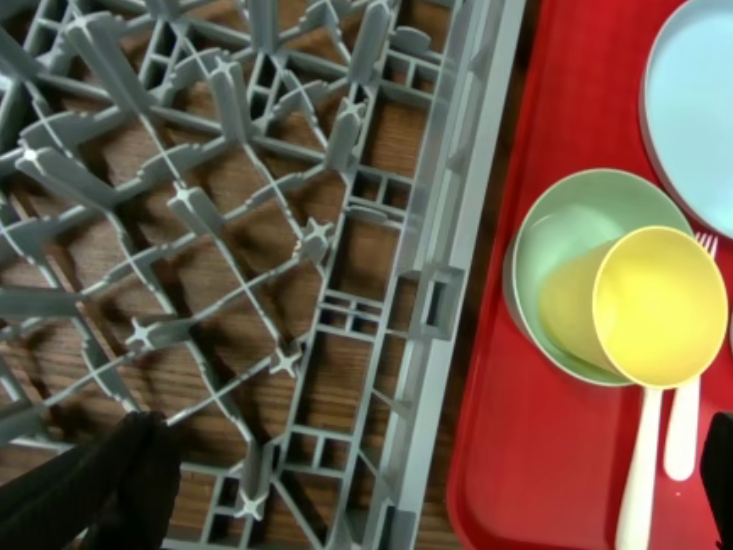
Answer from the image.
(1) Advance the TCP 4 in along its approach direction: would it remain short of the thin white utensil near (679, 459)?
a. Yes
b. No
Solution: a
(2) fingers to the yellow cup near (633, 313) how far
a. 9.9 in
b. 6.2 in
Solution: a
(3) Under 5 in from my fingertips to the red tray near (547, 425)?
a. No
b. Yes
Solution: a
(4) In the wrist camera's image, what's the vertical gap between the thin white utensil near (679, 459) and the gripper's pointing direction?
a. up by 7.9 in
b. down by 7.9 in
Solution: b
(5) Test item: indicate whether the thin white utensil near (679, 459) is located left or right of the gripper.
a. left
b. right
Solution: b
